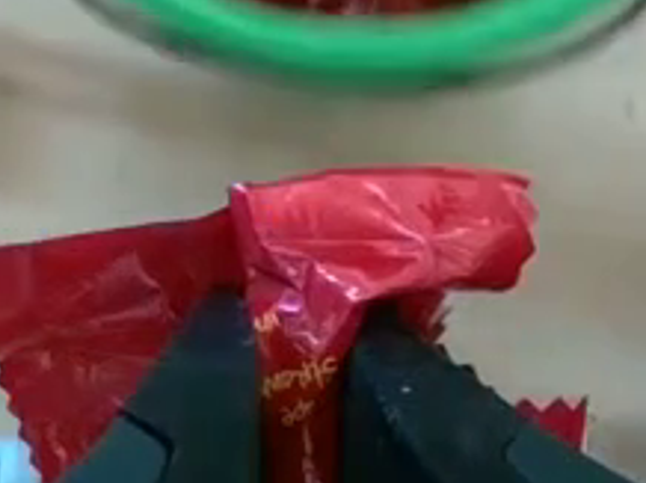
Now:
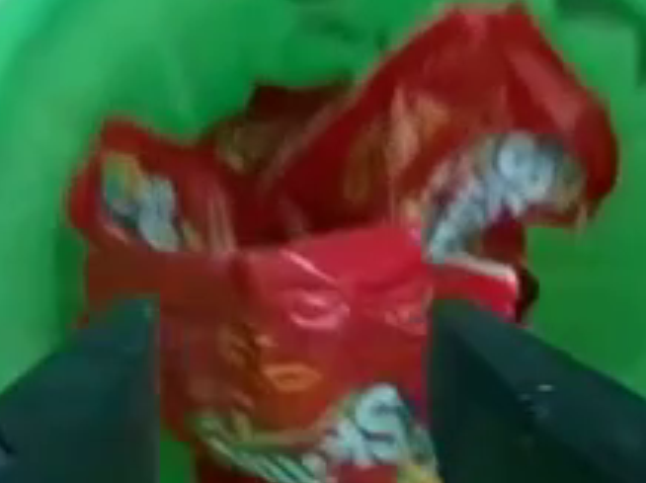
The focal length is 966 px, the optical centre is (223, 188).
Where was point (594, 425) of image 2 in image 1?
on the gripper
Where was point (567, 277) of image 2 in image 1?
out of view
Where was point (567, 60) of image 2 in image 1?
out of view
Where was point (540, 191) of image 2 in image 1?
out of view
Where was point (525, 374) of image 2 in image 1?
on the gripper
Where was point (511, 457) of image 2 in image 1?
on the gripper
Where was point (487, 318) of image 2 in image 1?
on the gripper
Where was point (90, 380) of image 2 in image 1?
on the gripper
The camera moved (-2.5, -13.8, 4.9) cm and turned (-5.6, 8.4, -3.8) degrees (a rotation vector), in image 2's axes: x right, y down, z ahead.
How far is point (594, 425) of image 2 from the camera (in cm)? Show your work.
In image 1: it moves with the camera, so can't triangulate
Estimated depth: about 7.4 cm
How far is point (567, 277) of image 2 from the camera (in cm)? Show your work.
In image 1: out of view, so can't triangulate
Estimated depth: about 23.7 cm
